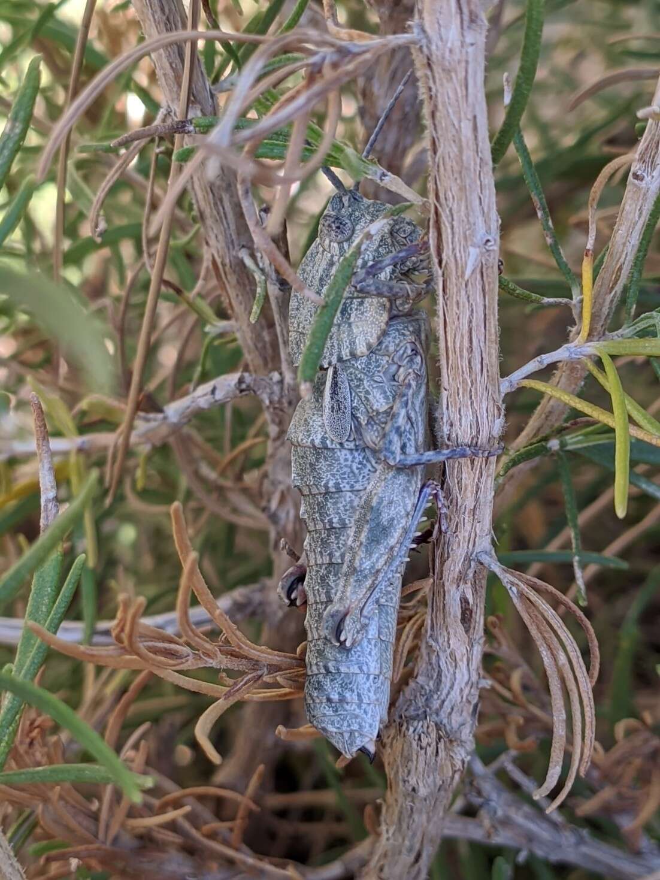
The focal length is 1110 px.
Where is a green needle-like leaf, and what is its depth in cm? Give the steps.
Position in the image: (620, 437)
Opposite edges: (607, 354), (623, 517)
Span in the image = √((623 - 607)² + (517 - 354)²) = 164 px
Real span ≈ 1.8 cm
Depth = focal length × real span / span in the image = 1110 × 1.8 / 164 = 12.2 cm
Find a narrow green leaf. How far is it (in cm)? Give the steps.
Position in the image: (333, 306)
Opposite edges: (302, 392), (395, 206)
Span in the image = √((395 - 302)² + (392 - 206)²) = 208 px
Real span ≈ 2.1 cm
Depth = focal length × real span / span in the image = 1110 × 2.1 / 208 = 11.2 cm
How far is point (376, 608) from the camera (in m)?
0.145
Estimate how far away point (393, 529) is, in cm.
15.0
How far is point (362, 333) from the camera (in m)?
0.159
